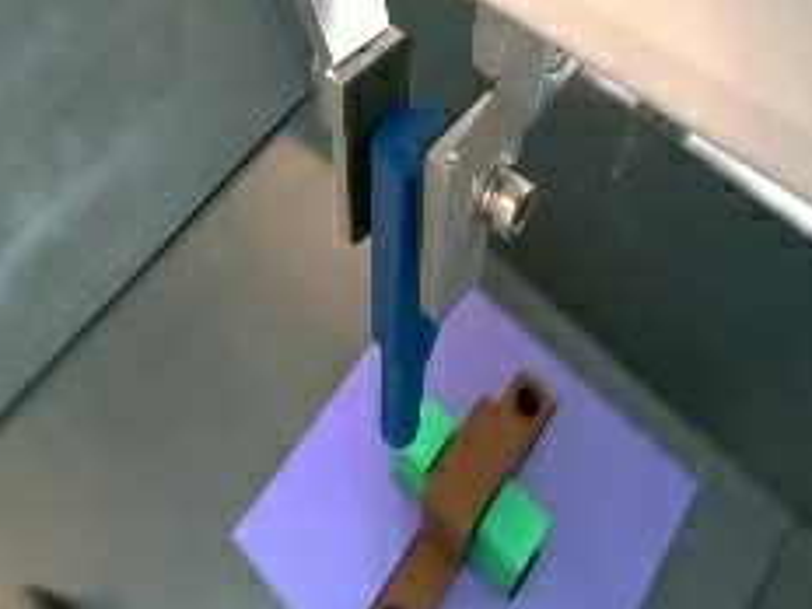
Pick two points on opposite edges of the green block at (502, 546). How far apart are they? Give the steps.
Physical span ≈ 5.6 cm
Edges: (485, 577), (531, 499)
Span in the image = √((531 − 485)² + (577 − 499)²) = 91 px
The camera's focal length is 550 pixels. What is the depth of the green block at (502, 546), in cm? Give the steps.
Depth = focal length × physical span / span in the image = 550 × 5.6 / 91 = 33.8 cm
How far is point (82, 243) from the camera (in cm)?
50.1
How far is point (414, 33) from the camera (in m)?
0.463
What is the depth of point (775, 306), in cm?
36.1
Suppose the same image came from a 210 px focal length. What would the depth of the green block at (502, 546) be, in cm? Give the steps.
Depth = focal length × physical span / span in the image = 210 × 5.6 / 91 = 12.9 cm
